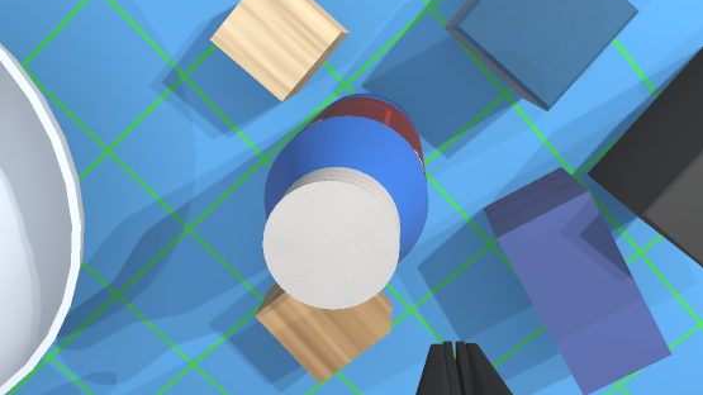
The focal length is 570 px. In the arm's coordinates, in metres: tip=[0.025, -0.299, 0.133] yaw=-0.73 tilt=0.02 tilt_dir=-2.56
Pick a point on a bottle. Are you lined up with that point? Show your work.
Bottle: at (345, 203)
Spot straight below the gripper: (428, 194)
Offset right in the picture ~ -0.022 m
Offset up in the picture ~ 0.030 m
Picture right, in the arm's axes = (cos(yaw), sin(yaw)) = (cos(-0.73), sin(-0.73)) = (0.745, -0.667)
Picture up, in the arm's axes = (-sin(yaw), cos(yaw)) = (0.667, 0.745)
Move = offset right * picture right + offset up * picture up = -0.022 * (0.745, -0.667) + 0.030 * (0.667, 0.745) = (0.004, 0.037) m
Target = tip + move = (0.025, -0.299) + (0.004, 0.037) = (0.029, -0.262) m
Length of the move = sqrt(0.004**2 + 0.037**2) = 0.037 m
Lined up (within 0.02 m)? 0.037 >= 0.02, so no
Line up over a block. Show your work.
Block: at (576, 280)
Spot straight below the gripper: (428, 194)
Offset right in the picture ~ 0.052 m
Offset up in the picture ~ -0.022 m
Picture right, in the arm's axes = (cos(yaw), sin(yaw)) = (cos(-0.73), sin(-0.73)) = (0.745, -0.667)
Picture up, in the arm's axes = (-sin(yaw), cos(yaw)) = (0.667, 0.745)
Move = offset right * picture right + offset up * picture up = 0.052 * (0.745, -0.667) + (-0.022) * (0.667, 0.745) = (0.024, -0.051) m
Target = tip + move = (0.025, -0.299) + (0.024, -0.051) = (0.049, -0.350) m
Length of the move = sqrt(0.024**2 + (-0.051)**2) = 0.056 m
Lined up before the move (within 0.02 m)? 0.056 >= 0.02, so no
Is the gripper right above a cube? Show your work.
Cube: at (279, 34)
Spot straight below the gripper: (428, 194)
Offset right in the picture ~ -0.052 m
Offset up in the picture ~ 0.065 m
Picture right, in the arm's axes = (cos(yaw), sin(yaw)) = (cos(-0.73), sin(-0.73)) = (0.745, -0.667)
Picture up, in the arm's axes = (-sin(yaw), cos(yaw)) = (0.667, 0.745)
Move = offset right * picture right + offset up * picture up = -0.052 * (0.745, -0.667) + 0.065 * (0.667, 0.745) = (0.005, 0.083) m
Target = tip + move = (0.025, -0.299) + (0.005, 0.083) = (0.030, -0.216) m
Length of the move = sqrt(0.005**2 + 0.083**2) = 0.083 m
Lined up (within 0.02 m)? 0.083 >= 0.02, so no
